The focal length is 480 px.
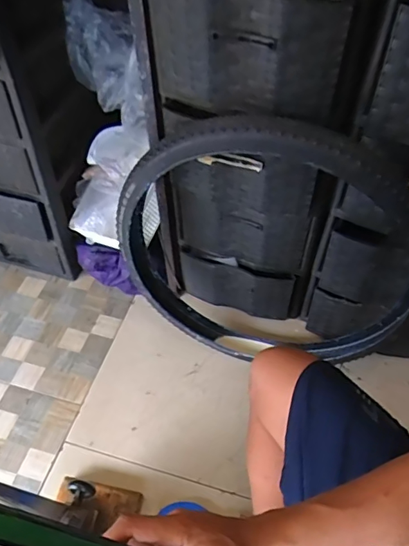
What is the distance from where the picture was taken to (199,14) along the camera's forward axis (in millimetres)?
765

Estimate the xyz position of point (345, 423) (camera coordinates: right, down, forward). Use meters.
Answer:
(0.192, 0.206, 0.624)

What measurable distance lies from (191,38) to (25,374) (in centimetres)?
88.6

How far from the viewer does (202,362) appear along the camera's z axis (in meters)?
1.256

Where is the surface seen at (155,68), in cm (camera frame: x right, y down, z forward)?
(-8.2, -34.4, 87.5)

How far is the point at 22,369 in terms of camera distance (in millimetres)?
1248

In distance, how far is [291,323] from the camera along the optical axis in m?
1.310

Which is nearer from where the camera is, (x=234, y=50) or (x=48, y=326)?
(x=234, y=50)

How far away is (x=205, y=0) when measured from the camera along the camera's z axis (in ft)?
2.454

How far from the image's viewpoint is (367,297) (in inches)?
42.42

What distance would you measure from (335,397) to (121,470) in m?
0.626

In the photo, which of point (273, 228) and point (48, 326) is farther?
point (48, 326)

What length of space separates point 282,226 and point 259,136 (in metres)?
0.293

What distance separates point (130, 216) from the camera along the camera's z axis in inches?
39.65

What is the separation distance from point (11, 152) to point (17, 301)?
44.3cm

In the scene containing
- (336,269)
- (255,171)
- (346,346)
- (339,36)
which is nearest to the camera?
(339,36)

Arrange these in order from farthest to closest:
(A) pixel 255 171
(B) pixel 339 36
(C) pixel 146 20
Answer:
(A) pixel 255 171 → (C) pixel 146 20 → (B) pixel 339 36

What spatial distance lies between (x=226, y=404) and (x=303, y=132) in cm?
68.9

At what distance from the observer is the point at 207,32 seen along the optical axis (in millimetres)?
778

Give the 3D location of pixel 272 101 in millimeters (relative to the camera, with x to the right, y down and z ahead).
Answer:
(113, -273, 813)

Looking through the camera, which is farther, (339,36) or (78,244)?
(78,244)

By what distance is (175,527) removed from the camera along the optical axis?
372mm

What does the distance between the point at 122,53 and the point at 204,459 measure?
94.1 cm
